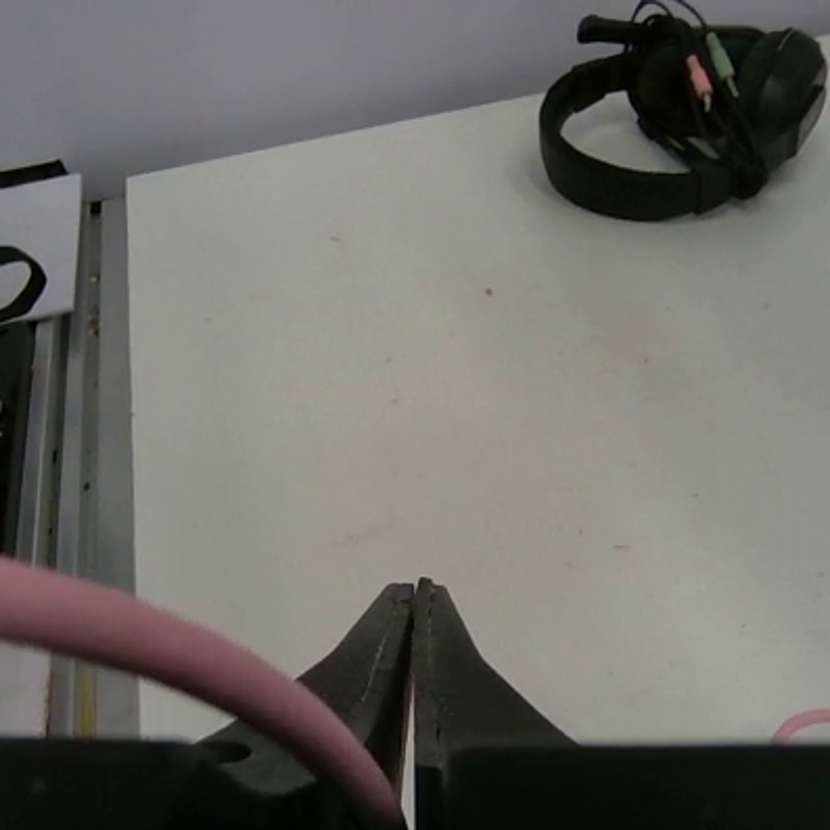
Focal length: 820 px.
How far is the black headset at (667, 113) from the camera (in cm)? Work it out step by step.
Actual size ≈ 16.9 cm
Edge pixels: (553, 84), (800, 148)
Apparent size = √((800 - 553)² + (148 - 84)²) = 255 px
Distance = focal length × actual size / apparent size = 820 × 16.9 / 255 = 54.3 cm
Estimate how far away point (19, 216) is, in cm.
58.5
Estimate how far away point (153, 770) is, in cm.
3.4
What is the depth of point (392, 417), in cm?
41.2
